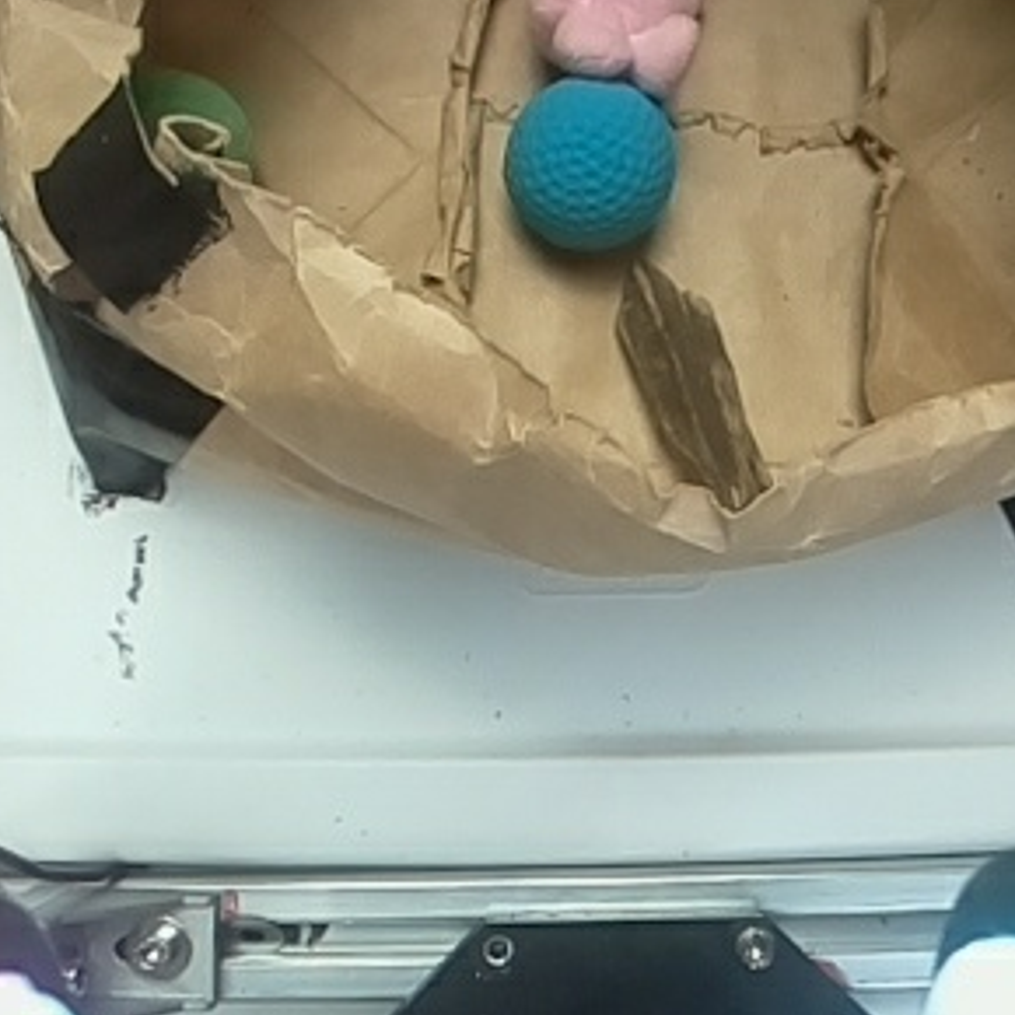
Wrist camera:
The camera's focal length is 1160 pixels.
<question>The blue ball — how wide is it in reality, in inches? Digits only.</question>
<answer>1.5</answer>
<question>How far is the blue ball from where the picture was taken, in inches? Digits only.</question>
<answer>10.3</answer>
